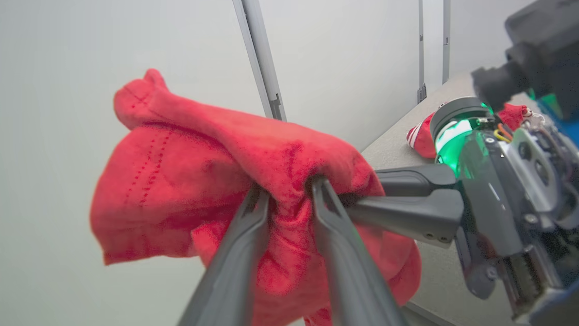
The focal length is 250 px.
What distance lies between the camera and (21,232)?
0.399m

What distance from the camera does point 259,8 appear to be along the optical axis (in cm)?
63.6

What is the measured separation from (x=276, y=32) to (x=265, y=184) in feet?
2.306

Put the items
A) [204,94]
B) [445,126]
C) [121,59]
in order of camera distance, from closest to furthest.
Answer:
[445,126], [121,59], [204,94]

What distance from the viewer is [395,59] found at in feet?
3.875

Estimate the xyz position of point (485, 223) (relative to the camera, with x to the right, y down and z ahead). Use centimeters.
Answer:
(8.2, 2.5, 10.0)

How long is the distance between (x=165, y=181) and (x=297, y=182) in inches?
2.18

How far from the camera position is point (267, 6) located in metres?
0.653

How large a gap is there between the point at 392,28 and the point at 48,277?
1.389 metres

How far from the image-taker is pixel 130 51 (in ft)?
1.528

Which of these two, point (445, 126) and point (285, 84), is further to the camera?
point (285, 84)

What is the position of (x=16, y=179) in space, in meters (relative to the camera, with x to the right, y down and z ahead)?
(-0.430, 0.026, 0.386)

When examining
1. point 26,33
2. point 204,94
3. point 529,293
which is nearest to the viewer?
point 529,293

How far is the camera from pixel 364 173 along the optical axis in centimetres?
11.5

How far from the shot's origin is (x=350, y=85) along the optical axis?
967 mm

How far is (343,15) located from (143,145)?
0.950 metres

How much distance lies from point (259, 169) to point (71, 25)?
0.516 m

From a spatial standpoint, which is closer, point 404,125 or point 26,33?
point 26,33

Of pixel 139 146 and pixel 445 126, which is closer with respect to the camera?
pixel 139 146

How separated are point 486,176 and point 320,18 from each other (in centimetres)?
82.9

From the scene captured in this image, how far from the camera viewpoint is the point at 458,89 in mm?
810

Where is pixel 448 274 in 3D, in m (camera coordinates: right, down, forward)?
(0.259, 0.181, 0.394)

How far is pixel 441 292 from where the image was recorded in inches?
16.53
